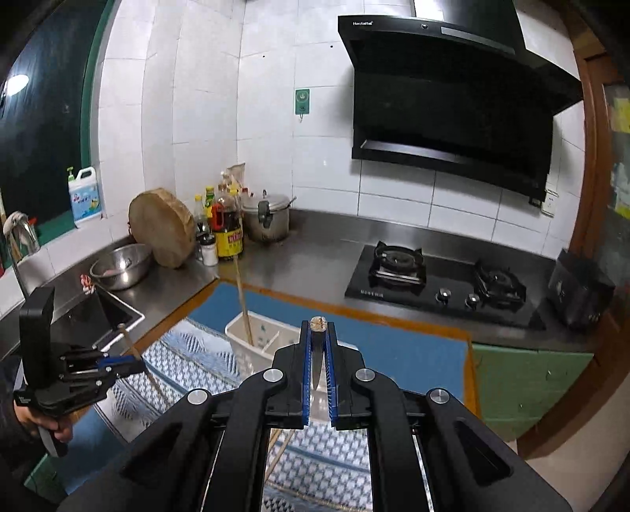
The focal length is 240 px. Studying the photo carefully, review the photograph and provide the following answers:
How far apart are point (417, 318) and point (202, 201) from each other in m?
0.903

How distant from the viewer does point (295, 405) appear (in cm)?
6.8

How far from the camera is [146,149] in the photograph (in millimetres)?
797

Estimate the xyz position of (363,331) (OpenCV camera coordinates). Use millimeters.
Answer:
(112, 143, 529)

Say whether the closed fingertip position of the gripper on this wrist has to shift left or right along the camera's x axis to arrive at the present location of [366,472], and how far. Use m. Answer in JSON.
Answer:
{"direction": "right", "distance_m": 0.076}

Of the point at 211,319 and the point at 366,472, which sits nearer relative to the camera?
the point at 366,472

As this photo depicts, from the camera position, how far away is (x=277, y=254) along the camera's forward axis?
966 mm

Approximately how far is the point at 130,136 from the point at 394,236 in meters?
1.293

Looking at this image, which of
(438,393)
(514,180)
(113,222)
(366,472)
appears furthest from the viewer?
(113,222)

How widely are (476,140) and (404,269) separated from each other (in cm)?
60.0

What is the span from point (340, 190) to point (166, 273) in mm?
815

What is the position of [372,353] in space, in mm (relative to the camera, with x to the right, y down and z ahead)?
(122, 178, 479)

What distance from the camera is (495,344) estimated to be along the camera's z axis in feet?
1.792

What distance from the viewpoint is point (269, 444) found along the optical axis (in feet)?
0.985

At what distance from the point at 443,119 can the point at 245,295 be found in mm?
935

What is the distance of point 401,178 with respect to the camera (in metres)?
0.939

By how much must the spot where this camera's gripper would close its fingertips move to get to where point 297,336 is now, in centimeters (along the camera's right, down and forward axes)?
(-2.6, 6.6, 22.7)

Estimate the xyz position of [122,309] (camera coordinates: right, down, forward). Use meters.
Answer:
(-0.611, 0.131, 0.587)

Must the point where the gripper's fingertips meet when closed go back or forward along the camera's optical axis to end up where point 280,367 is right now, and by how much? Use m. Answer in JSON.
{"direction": "back", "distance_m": 0.041}

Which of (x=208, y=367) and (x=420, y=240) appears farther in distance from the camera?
(x=420, y=240)

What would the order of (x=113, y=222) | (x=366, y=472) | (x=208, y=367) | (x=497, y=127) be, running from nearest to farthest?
(x=366, y=472) → (x=208, y=367) → (x=497, y=127) → (x=113, y=222)

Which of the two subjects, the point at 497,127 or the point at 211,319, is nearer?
the point at 211,319

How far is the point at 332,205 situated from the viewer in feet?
3.615

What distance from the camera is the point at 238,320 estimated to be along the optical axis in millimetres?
366

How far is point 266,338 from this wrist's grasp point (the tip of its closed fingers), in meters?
0.279

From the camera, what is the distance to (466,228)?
0.917 meters

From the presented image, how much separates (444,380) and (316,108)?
1098 millimetres
